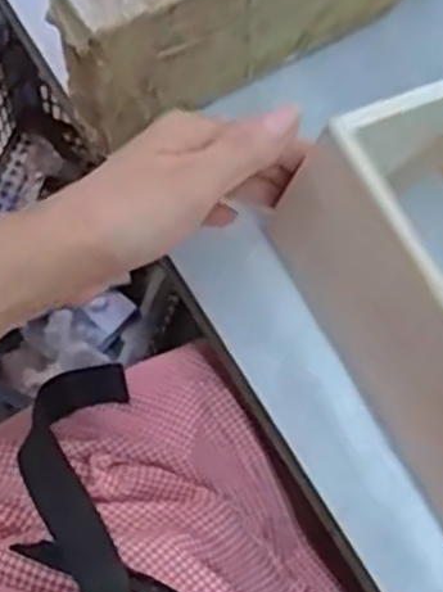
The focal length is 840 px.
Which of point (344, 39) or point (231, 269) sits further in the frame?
point (344, 39)

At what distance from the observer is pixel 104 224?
0.361 metres

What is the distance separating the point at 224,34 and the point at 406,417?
0.751 ft

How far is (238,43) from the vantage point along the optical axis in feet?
1.599

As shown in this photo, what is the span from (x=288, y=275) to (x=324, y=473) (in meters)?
0.114

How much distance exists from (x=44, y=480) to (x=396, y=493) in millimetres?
188

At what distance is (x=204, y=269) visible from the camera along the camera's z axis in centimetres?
48.2

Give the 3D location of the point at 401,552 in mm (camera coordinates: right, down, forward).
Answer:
(94, 134, 438)

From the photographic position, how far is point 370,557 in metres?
0.439

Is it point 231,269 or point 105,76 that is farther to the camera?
point 231,269

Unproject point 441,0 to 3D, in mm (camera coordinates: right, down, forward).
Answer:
(135, -182, 580)

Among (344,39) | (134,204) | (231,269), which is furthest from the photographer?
(344,39)

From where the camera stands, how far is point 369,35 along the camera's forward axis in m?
0.552

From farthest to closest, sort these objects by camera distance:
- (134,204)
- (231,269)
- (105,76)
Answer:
(231,269), (105,76), (134,204)

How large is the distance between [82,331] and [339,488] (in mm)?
729

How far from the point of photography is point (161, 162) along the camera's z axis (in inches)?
14.76

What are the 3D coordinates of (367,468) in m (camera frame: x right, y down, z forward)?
(0.079, 0.093, 0.456)

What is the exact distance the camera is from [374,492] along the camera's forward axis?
45.0 cm

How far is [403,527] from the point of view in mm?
442

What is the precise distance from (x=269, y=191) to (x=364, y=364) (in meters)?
0.110

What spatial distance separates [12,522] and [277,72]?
1.001 feet

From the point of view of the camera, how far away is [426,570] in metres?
0.435
